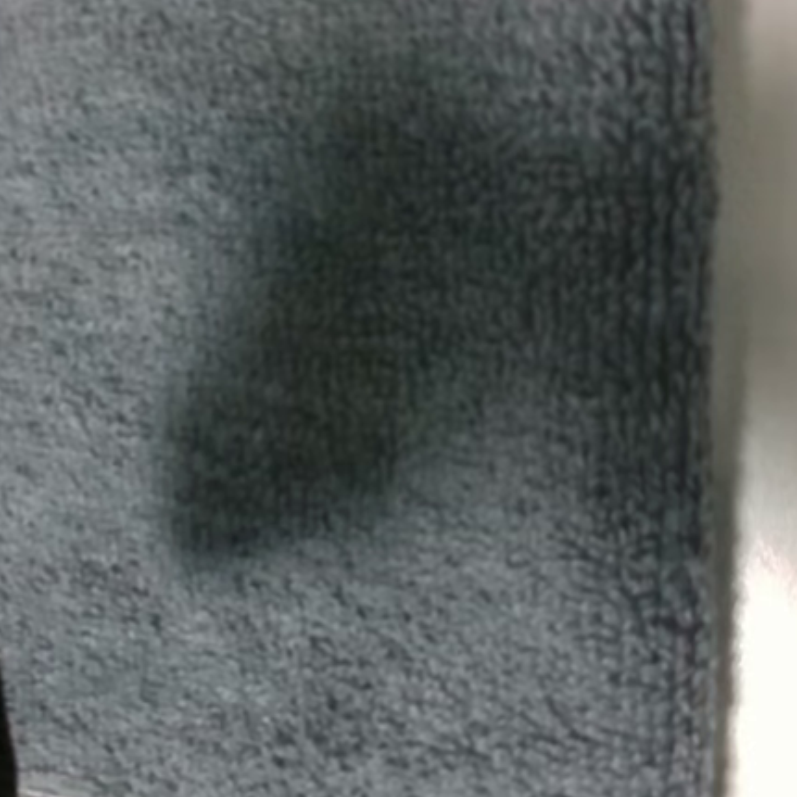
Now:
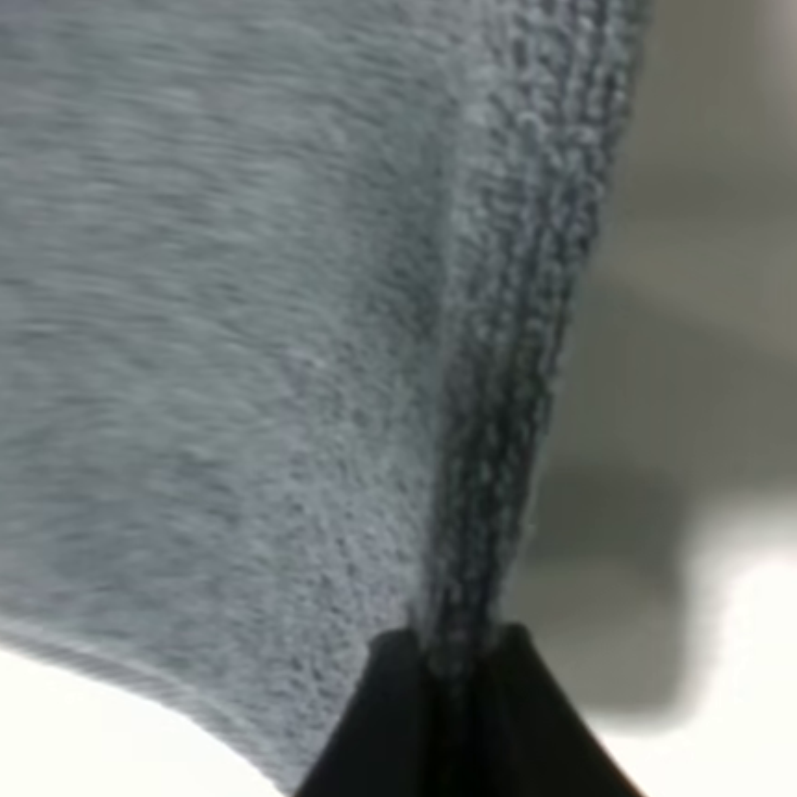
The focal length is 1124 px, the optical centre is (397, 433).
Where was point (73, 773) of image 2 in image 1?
out of view
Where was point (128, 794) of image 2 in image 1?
out of view
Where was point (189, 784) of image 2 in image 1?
out of view
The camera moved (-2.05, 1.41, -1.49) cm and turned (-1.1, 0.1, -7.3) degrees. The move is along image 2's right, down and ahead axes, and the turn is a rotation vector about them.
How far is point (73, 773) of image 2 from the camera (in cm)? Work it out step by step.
In image 1: out of view, so can't triangulate
Depth ≈ 21.5 cm
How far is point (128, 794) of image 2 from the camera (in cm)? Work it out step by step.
In image 1: out of view, so can't triangulate
Depth ≈ 21.0 cm
